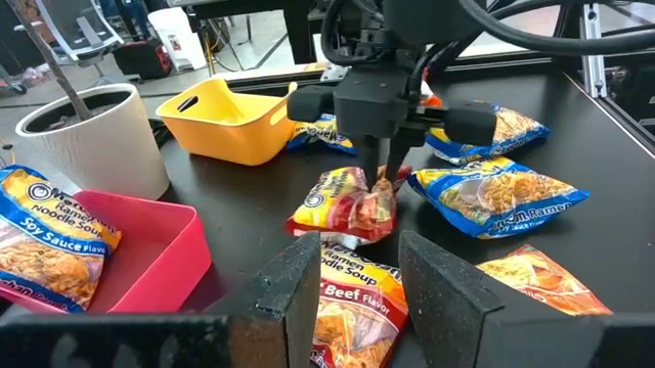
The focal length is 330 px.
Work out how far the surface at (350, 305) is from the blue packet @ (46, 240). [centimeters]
about 30 cm
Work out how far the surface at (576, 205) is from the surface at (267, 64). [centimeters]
about 337 cm
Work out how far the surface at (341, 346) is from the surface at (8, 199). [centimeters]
about 34 cm
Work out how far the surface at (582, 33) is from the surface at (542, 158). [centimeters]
about 28 cm
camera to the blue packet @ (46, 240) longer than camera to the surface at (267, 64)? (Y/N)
N
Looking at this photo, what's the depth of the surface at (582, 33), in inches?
about 21 in
